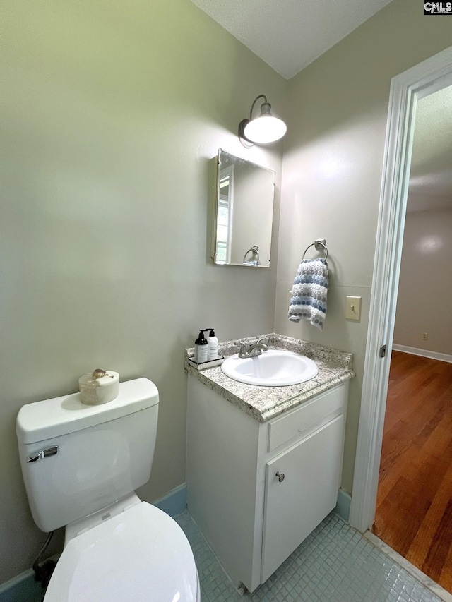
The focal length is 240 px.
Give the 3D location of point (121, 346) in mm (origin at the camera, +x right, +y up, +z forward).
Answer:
(-445, -196, 1027)

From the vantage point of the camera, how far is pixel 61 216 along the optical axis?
86 centimetres

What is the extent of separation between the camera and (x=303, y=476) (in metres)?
1.00

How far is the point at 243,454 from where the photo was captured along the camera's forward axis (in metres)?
0.89

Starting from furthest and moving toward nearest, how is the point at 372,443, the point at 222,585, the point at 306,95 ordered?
the point at 306,95 > the point at 372,443 > the point at 222,585

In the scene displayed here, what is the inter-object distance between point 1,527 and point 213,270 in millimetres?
1261

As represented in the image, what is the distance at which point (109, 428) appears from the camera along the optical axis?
2.77 ft

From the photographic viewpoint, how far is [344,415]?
121 centimetres

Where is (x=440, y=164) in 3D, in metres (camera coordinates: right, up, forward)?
(2.08, 1.32, 2.33)

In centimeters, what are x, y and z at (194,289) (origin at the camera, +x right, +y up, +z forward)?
(-16, 6, 121)

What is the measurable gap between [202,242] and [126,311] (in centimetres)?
50

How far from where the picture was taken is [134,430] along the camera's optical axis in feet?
2.95

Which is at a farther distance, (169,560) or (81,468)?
(81,468)

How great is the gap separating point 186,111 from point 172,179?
332mm

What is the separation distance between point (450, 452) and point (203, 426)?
75.2 inches

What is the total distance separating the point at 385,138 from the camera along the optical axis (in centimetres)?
106

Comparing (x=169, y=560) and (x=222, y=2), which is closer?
(x=169, y=560)

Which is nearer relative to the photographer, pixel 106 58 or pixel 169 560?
pixel 169 560

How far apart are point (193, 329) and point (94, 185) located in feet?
2.45

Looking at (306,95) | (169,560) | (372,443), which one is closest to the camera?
(169,560)

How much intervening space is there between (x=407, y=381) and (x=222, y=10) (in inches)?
145

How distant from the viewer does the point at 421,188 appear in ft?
9.73

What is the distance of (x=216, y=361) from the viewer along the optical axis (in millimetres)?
1189
